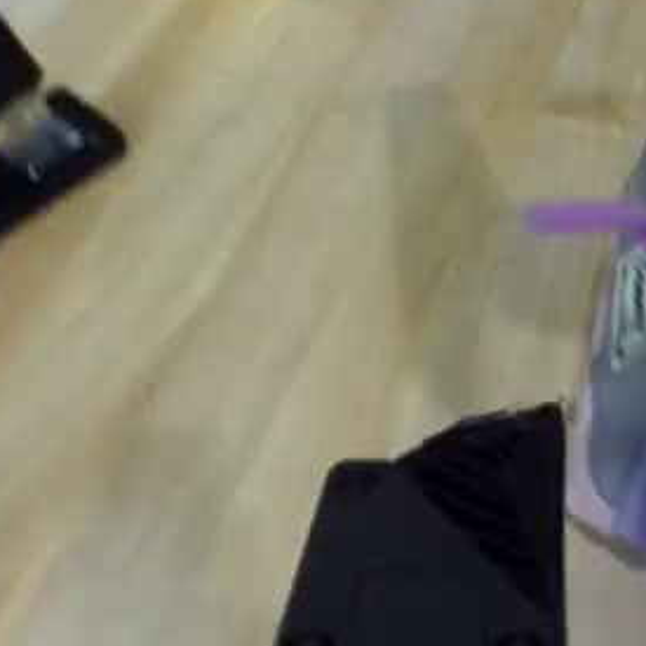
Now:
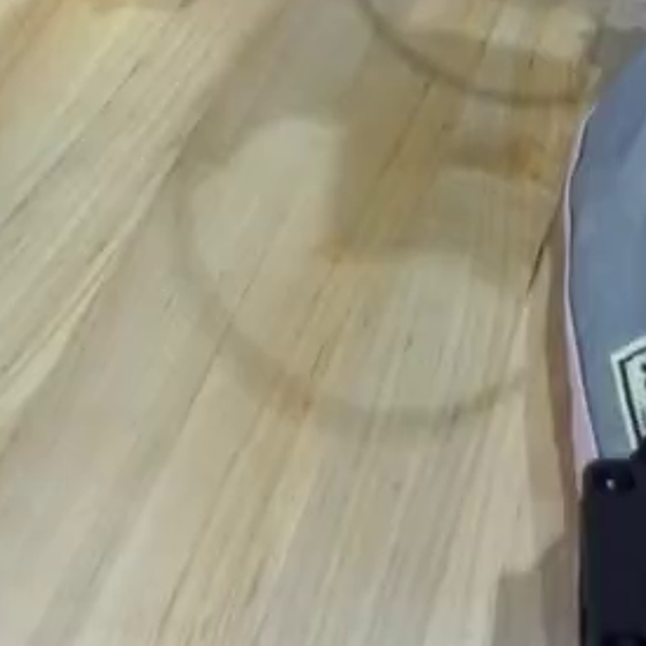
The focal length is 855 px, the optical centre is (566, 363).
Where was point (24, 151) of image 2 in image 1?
[192, 111]
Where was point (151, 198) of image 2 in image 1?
[294, 146]
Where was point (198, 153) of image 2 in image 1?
[332, 110]
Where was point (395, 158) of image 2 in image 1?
[499, 110]
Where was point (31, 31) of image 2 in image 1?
[196, 16]
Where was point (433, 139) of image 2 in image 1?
[531, 94]
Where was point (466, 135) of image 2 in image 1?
[560, 89]
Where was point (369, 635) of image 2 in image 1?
hidden
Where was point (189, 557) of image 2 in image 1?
[328, 429]
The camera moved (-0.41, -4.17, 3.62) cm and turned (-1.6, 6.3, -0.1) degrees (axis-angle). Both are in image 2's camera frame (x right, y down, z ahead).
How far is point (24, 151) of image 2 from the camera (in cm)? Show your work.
Match in image 1: (192, 111)
Lens distortion: small
With the camera's turn undone = (192, 111) rotated by (1.6, -6.3, 0.1) degrees = (70, 69)
Parallax in y = 69 - 151 = -82 px
Pixels from centre = 69 - 363 = -294 px
Depth = (focal length · move down - pixels from centre · move ahead) / parallax = (855 · (-4.17) - (-294) · 3.62) / (-82) = (-3565.35 - (-1064.28)) / (-82) = -2501.07 / (-82) = 30.5 cm
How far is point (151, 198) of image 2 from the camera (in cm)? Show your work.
Match in image 1: (294, 146)
Lens distortion: small
With the camera's turn undone = (294, 146) rotated by (1.6, -6.3, 0.1) degrees = (184, 110)
Parallax in y = 110 - 198 = -88 px
Pixels from centre = 110 - 363 = -253 px
Depth = (focal length · move down - pixels from centre · move ahead) / parallax = (855 · (-4.17) - (-253) · 3.62) / (-88) = (-3565.35 - (-915.86)) / (-88) = -2649.49 / (-88) = 30.1 cm
